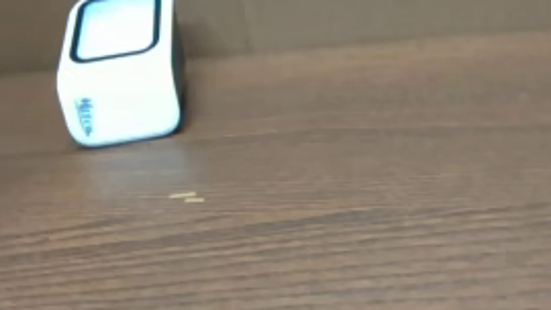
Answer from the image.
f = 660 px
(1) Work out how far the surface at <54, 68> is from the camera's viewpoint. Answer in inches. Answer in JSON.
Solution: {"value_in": 27.5}
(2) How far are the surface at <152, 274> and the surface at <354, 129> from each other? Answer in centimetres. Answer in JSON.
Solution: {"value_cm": 18.7}
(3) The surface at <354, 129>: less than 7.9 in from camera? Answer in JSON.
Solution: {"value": false}
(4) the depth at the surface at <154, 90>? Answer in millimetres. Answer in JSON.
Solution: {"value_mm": 506}
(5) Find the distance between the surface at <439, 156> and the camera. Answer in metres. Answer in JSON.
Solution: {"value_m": 0.440}
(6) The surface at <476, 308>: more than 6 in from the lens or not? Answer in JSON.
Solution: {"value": true}
